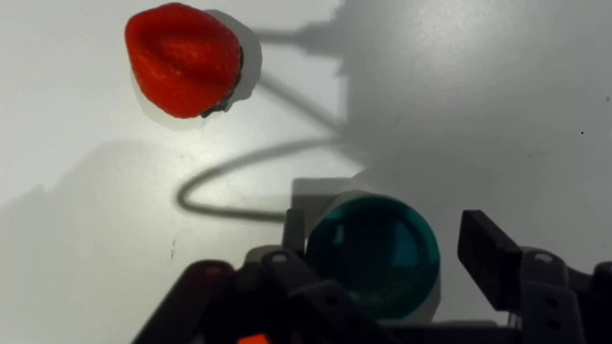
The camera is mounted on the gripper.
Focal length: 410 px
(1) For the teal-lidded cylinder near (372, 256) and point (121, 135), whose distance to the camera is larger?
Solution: Point (121, 135) sits farther back.
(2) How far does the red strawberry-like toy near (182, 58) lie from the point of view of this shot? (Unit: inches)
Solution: About 6 in.
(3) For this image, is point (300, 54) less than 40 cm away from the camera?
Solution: yes
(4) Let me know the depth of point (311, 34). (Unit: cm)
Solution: 20 cm or so.
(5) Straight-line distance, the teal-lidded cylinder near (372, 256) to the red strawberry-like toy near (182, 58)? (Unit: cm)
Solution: It comes to 11 cm.
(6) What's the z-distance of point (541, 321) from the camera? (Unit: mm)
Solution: About 87 mm.
